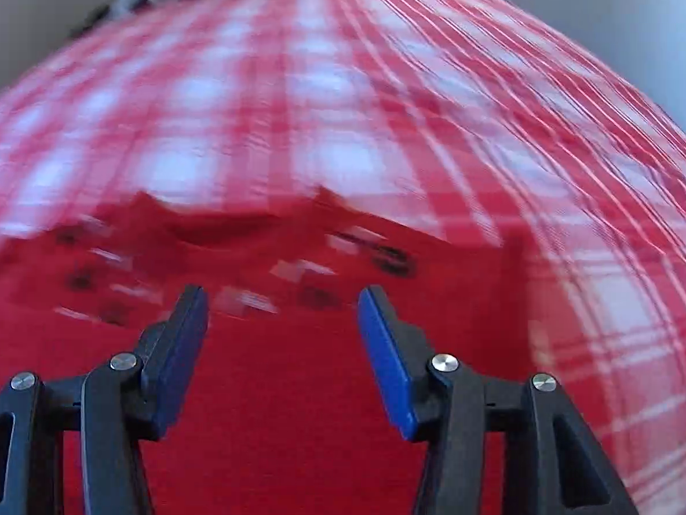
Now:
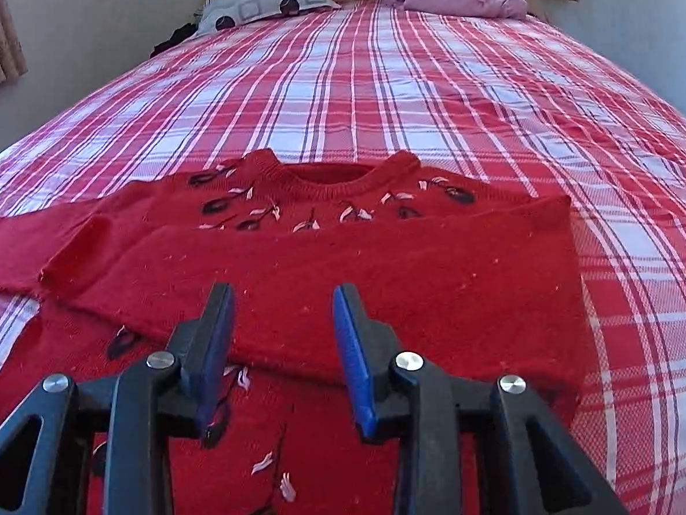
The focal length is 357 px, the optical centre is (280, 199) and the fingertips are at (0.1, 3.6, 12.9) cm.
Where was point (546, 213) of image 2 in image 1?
[514, 283]
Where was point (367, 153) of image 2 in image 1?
[279, 185]
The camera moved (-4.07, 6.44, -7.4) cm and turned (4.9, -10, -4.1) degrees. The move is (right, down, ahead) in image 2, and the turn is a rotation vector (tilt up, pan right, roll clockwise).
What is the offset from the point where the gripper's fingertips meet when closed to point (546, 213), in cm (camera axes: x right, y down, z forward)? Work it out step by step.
In image 1: (514, 283)
Lens distortion: too large to triangulate
Depth by eye ≈ 21.0 cm
Right of the camera ≈ 19.6 cm
Down from the camera ≈ 1.0 cm
Offset = (right, down, depth) − fingertips = (19.6, 1.0, 21.0) − (0.1, 3.6, 12.9) = (19.5, -2.6, 8.1) cm
Between the fingers? no
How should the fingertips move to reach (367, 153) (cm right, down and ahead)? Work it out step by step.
In image 1: (279, 185)
Lens distortion: small
Corrected for the turn = (279, 185) rotated by (-4.9, 10, 4.1) degrees = (342, 218)
Parallax in y = 218 − 153 = 65 px
Pixels from centre = 218 − 199 = 19 px
Depth = (focal length × move down − pixels from centre × move ahead) / parallax = (357 × 6.44 − 19 × (-7.4)) / 65 = (2299.08 − (-140.6)) / 65 = 2439.68 / 65 = 37.5 cm
Right of the camera ≈ 9.4 cm
Down from the camera ≈ -4.9 cm
Offset = (right, down, depth) − fingertips = (9.4, -4.9, 37.5) − (0.1, 3.6, 12.9) = (9.3, -8.5, 24.6) cm
Between the fingers? no
